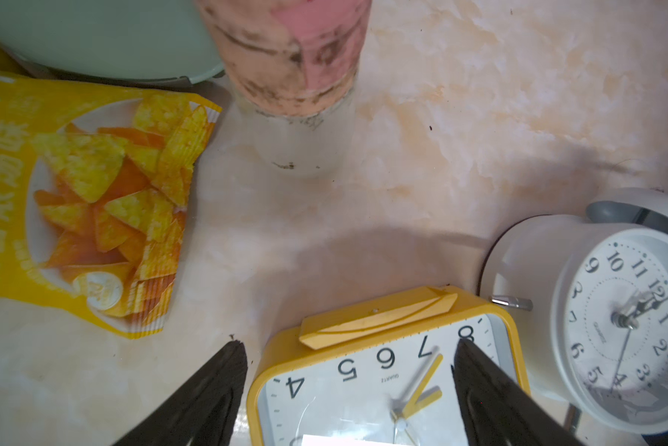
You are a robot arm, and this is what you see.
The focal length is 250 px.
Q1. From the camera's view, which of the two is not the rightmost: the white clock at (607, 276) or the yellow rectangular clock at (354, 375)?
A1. the yellow rectangular clock

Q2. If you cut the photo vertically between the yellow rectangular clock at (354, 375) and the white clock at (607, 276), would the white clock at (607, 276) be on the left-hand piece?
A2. no

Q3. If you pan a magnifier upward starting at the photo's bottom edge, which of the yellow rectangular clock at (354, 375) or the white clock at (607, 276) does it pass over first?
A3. the yellow rectangular clock

